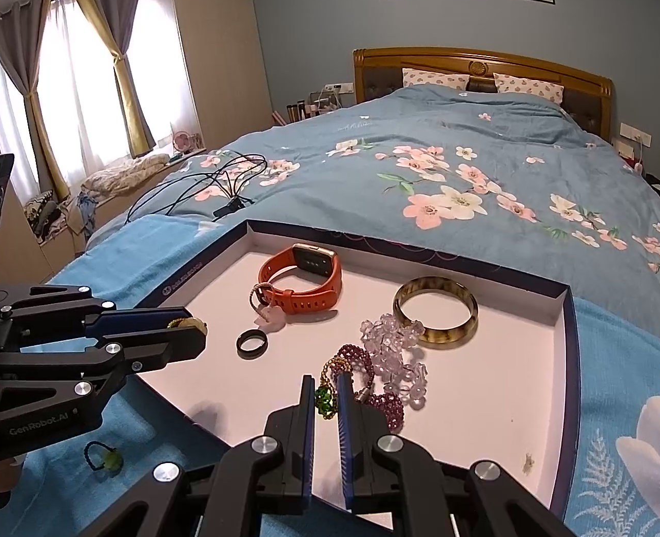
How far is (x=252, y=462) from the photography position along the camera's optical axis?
0.066 m

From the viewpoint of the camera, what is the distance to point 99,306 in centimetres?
13.2

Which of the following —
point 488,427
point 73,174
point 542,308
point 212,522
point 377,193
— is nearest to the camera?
point 212,522

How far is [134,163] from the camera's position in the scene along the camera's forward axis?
1885 millimetres

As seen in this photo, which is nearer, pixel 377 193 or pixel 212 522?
pixel 212 522

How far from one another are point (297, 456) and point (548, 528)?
0.066m

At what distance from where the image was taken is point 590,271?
340mm

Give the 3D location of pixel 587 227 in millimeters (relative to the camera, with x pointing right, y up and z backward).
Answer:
(524, 104, -483)

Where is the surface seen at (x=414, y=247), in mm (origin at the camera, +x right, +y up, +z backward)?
(65, 17, -236)

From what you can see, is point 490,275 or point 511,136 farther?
point 511,136

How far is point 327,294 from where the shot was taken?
8.74 inches

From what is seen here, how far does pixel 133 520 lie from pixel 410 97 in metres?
1.953

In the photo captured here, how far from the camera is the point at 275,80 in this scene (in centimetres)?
249.9

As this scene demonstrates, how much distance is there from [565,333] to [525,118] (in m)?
1.578

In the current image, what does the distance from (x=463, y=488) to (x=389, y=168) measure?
570 mm

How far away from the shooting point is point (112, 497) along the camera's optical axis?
11.6 cm

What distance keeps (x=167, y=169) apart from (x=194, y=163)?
1.270 metres

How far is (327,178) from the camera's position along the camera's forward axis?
0.573 metres

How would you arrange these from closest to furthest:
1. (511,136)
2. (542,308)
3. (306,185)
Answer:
(542,308) < (306,185) < (511,136)

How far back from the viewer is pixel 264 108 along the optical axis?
2.618m

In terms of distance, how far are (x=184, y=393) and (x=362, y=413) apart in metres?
0.144

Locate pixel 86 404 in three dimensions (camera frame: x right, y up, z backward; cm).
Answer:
(-8.7, -4.5, -7.9)

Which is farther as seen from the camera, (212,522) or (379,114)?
(379,114)
